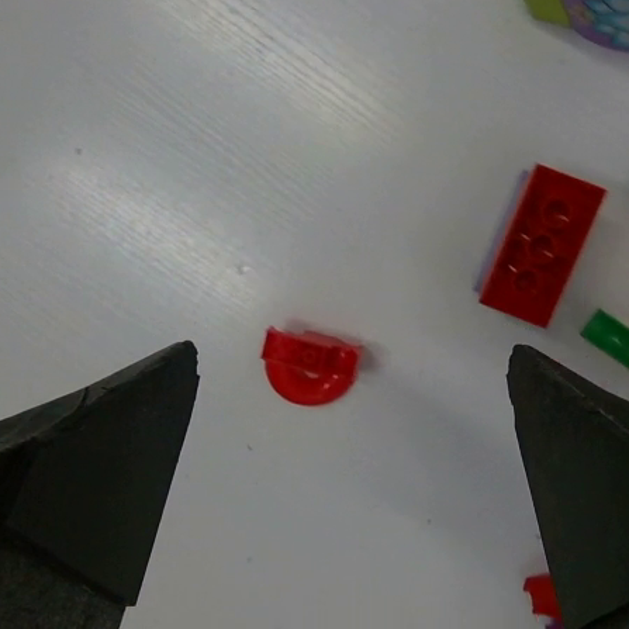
To swap the red brick at pixel x=543, y=244 and the red half-round lego at pixel x=313, y=363, which way should someone at the camera slide the red half-round lego at pixel x=313, y=363, right or left? Right.
If a box is put right beside the red brick at pixel x=543, y=244 on its right-hand side in the picture, is it horizontally closer to the red half-round lego at pixel x=313, y=363 than the red brick at pixel x=543, y=244 is? No.
Trimming the image upward from its lower edge, which of the red brick at pixel x=543, y=244 or the red half-round lego at pixel x=313, y=363 is the last to be trimmed off? The red brick.
